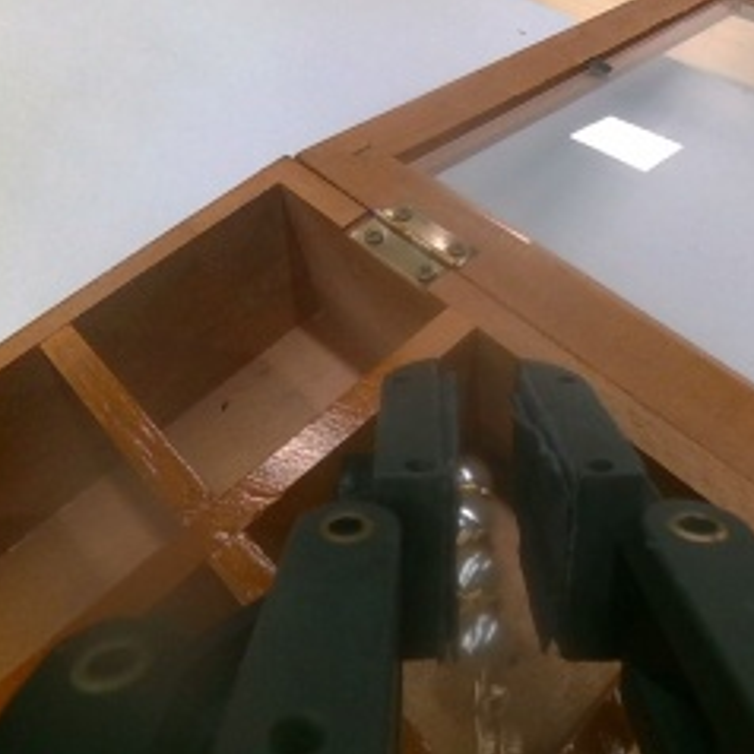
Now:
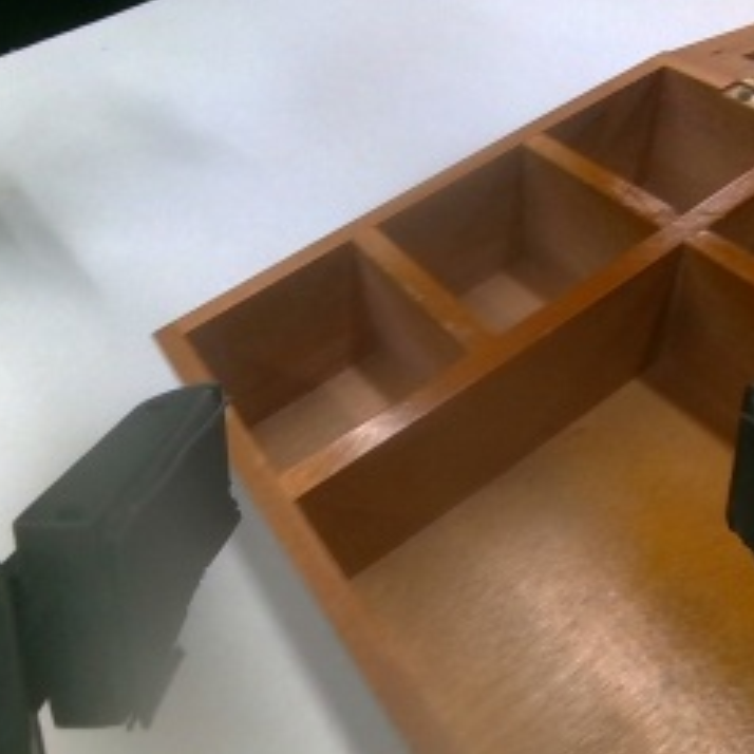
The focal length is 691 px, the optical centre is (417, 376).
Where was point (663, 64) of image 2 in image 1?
[277, 182]
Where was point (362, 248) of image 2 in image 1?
out of view
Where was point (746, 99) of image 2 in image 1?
[375, 244]
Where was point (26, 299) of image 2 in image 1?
out of view
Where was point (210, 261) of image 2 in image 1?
out of view
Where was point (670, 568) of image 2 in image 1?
out of view
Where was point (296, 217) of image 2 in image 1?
out of view
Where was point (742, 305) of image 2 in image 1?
hidden
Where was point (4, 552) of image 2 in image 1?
out of view
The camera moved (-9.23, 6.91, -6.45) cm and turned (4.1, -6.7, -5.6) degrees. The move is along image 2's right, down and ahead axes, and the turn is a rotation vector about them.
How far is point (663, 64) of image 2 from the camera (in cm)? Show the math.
Same point in image 1: (277, 182)
Lens distortion: small
Corrected for the turn = (277, 182) rotated by (-4.1, 6.7, 5.6) degrees = (378, 228)
Shift in x = 378 - 663 = -285 px
Pixels from centre = 378 - 417 = -39 px
Depth = (focal length * move right - pixels from centre * move ahead) / shift = (691 * (-9.23) - (-39) * (-6.45)) / (-285) = (-6377.93 - 251.55) / (-285) = -6629.48 / (-285) = 23.3 cm
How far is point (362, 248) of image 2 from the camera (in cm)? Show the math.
Same point in image 1: out of view, so can't triangulate
Estimated depth ≈ 19.2 cm
